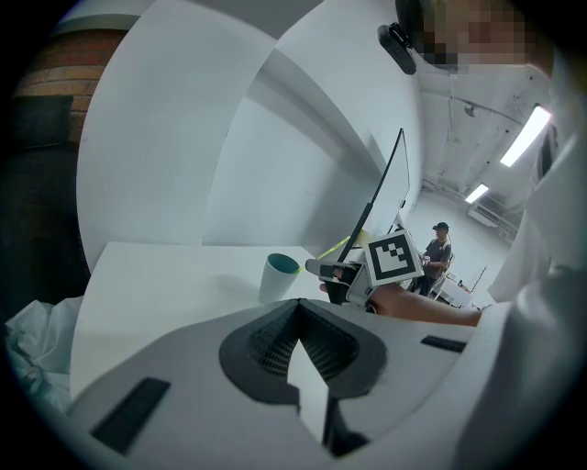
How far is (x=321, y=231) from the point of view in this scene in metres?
1.155

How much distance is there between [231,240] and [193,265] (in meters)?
0.374

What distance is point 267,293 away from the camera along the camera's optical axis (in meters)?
0.299

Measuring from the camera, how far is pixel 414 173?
201.1cm

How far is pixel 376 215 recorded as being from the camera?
923mm

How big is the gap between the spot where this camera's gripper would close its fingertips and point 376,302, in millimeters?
127

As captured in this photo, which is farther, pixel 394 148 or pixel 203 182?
pixel 394 148

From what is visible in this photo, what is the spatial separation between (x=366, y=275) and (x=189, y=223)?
1.518ft

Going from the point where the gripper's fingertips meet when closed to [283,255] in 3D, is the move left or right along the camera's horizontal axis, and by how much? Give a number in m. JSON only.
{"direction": "left", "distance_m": 0.035}

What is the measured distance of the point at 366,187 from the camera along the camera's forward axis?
128.4 centimetres

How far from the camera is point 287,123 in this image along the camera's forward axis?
1.809 feet

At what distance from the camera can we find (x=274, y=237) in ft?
2.824

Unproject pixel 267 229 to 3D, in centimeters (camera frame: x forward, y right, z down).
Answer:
(79.6, -15.9, -2.7)

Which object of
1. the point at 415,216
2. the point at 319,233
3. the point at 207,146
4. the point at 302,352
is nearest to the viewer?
the point at 302,352

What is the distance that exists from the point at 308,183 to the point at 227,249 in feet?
1.983

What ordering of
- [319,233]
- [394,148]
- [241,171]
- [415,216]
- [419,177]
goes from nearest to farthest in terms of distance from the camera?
[241,171] → [394,148] → [319,233] → [419,177] → [415,216]

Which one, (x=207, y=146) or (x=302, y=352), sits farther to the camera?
(x=207, y=146)

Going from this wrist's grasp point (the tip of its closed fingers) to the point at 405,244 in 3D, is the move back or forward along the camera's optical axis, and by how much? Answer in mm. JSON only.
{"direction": "forward", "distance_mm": 38}

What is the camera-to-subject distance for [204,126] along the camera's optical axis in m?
0.263

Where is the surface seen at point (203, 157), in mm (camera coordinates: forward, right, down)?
(303, -244, -204)

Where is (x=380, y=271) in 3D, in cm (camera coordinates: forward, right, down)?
(15.5, 10.8, 4.7)

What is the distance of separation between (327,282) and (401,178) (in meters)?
1.293

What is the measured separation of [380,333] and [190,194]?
0.458 meters

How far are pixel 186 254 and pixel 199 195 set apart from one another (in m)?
0.173

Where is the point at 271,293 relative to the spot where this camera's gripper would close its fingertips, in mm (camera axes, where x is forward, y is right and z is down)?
(186, -59, 82)

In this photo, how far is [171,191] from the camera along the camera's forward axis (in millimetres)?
291

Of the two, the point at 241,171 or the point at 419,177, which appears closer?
the point at 241,171
